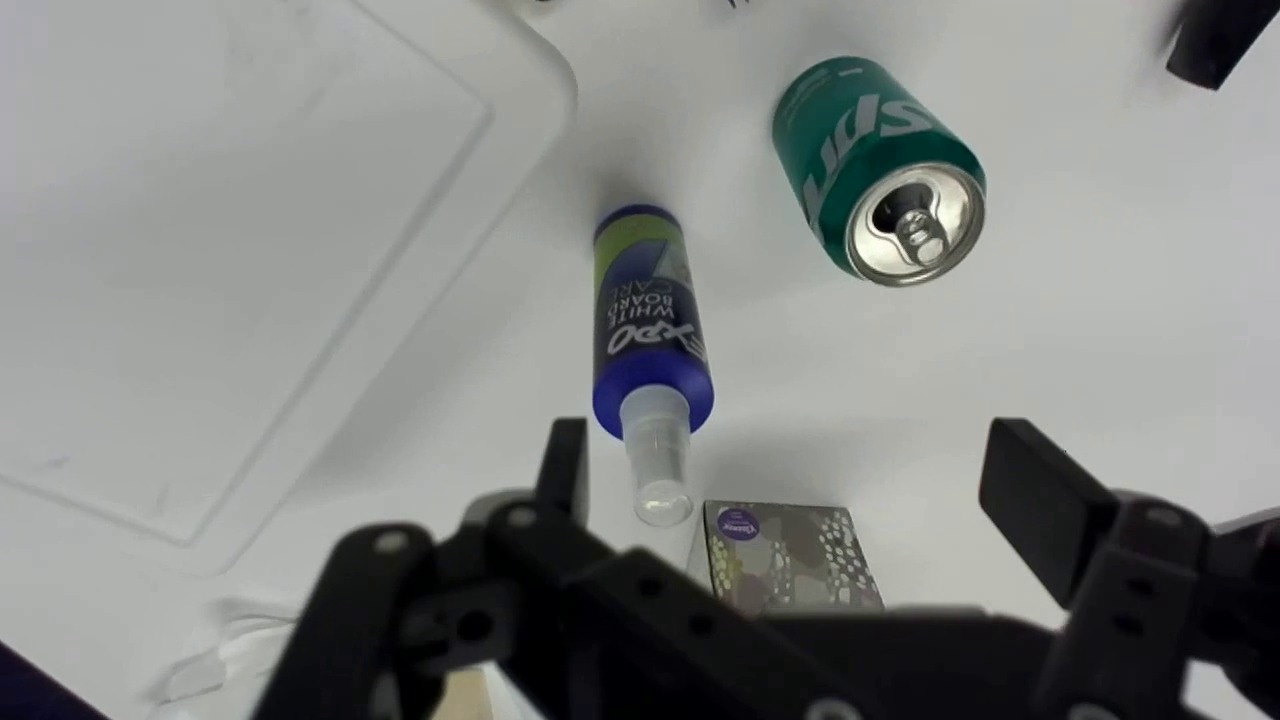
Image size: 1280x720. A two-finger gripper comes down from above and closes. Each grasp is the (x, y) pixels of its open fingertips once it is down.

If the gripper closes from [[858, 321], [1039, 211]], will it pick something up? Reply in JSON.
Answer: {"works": false, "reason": "misses"}

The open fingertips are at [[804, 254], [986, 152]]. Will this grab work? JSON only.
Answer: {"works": true}

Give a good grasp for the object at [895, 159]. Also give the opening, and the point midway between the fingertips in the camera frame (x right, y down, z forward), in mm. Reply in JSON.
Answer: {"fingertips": [[797, 253], [979, 115]], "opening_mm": 86, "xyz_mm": [96, -71, 297]}

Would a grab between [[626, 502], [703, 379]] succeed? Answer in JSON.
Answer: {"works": true}

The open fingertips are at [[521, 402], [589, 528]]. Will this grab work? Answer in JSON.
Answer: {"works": false, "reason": "misses"}

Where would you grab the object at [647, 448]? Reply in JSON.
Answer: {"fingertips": [[594, 436], [716, 422]]}

